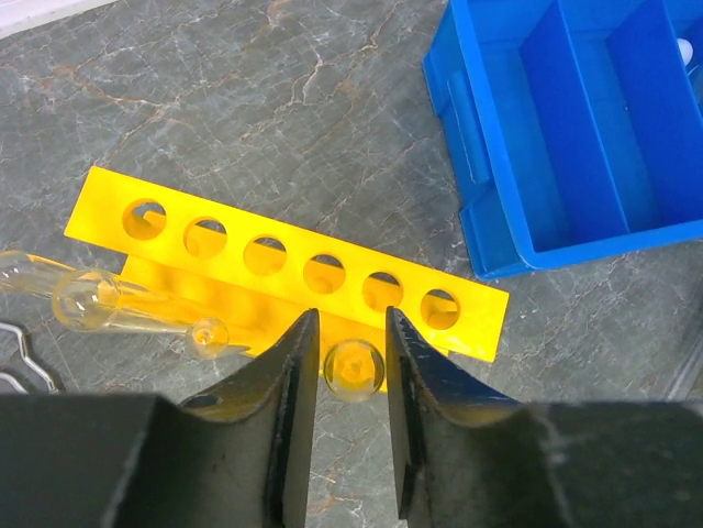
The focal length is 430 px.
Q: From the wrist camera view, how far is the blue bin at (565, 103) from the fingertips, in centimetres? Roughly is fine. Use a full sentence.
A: Measured from the fingertips, the blue bin at (565, 103) is 27 cm away.
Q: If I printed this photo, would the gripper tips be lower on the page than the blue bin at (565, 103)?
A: Yes.
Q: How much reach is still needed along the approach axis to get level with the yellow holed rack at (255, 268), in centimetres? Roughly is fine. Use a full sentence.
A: The approach-axis offset between the TCP and the yellow holed rack at (255, 268) is 6 cm.
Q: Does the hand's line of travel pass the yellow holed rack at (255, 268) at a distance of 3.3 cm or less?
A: No.
